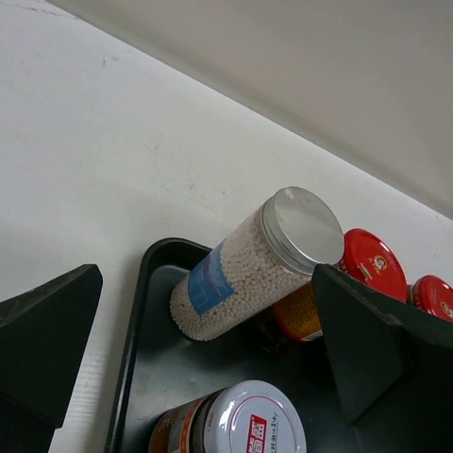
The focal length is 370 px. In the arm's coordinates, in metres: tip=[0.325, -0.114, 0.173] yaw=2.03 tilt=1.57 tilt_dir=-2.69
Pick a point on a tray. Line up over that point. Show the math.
Tray: pixel (168, 370)
Going straight down, the gripper lands at: (89, 379)
Gap right in the image ≈ 0.059 m
Gap up in the image ≈ 0.016 m
Image right, in the arm's axes = (cos(yaw), sin(yaw)) = (cos(2.03), sin(2.03)) = (-0.443, 0.896)
Image up, in the arm's axes = (-sin(yaw), cos(yaw)) = (-0.896, -0.443)
Move = gap right · image right + gap up · image up = 0.059 · (-0.443, 0.896) + 0.016 · (-0.896, -0.443) = (-0.040, 0.046) m
New position = tip + move = (0.325, -0.114) + (-0.040, 0.046) = (0.285, -0.068) m
Distance to move = √((-0.040)² + 0.046²) = 0.061 m
Already lined up (within 0.02 m)? 0.061 ≥ 0.02, so no
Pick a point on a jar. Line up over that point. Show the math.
Jar: pixel (271, 255)
Going straight down, the gripper lands at: (89, 379)
Gap right in the image ≈ 0.062 m
Gap up in the image ≈ 0.048 m
Image right, in the arm's axes = (cos(yaw), sin(yaw)) = (cos(2.03), sin(2.03)) = (-0.443, 0.896)
Image up, in the arm's axes = (-sin(yaw), cos(yaw)) = (-0.896, -0.443)
Move = gap right · image right + gap up · image up = 0.062 · (-0.443, 0.896) + 0.048 · (-0.896, -0.443) = (-0.070, 0.034) m
New position = tip + move = (0.325, -0.114) + (-0.070, 0.034) = (0.255, -0.080) m
Distance to move = √((-0.070)² + 0.034²) = 0.078 m
Already lined up (within 0.02 m)? 0.078 ≥ 0.02, so no
